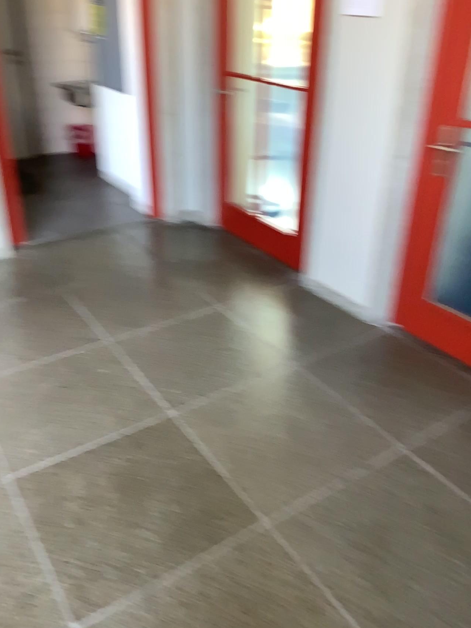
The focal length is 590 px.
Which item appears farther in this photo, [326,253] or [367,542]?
[326,253]

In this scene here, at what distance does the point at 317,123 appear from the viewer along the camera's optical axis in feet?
10.4

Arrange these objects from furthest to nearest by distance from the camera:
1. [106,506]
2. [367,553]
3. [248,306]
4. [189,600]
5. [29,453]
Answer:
1. [248,306]
2. [29,453]
3. [106,506]
4. [367,553]
5. [189,600]

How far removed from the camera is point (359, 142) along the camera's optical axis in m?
2.93

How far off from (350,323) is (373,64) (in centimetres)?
131

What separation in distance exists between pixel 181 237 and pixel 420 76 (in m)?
2.13

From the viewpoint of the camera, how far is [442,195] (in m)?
2.77

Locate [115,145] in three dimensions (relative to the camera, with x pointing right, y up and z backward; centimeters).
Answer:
(-92, 129, -449)

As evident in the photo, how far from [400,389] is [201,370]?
0.92 meters

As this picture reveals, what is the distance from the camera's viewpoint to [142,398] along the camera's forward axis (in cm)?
261

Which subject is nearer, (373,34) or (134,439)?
(134,439)

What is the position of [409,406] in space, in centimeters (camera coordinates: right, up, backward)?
(76, -40, -257)

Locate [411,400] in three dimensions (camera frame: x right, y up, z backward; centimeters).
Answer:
(78, -38, -261)

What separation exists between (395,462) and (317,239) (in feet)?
5.16

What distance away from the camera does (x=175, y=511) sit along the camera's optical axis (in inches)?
80.9

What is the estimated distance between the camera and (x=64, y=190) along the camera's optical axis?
489 cm

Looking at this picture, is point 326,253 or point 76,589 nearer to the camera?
point 76,589

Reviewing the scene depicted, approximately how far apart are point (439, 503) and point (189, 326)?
5.10 feet

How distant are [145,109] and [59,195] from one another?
3.66 feet

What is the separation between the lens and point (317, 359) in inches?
114

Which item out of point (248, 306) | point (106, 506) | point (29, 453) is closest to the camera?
point (106, 506)

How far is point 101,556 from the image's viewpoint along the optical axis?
190 centimetres

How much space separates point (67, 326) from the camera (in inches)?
123
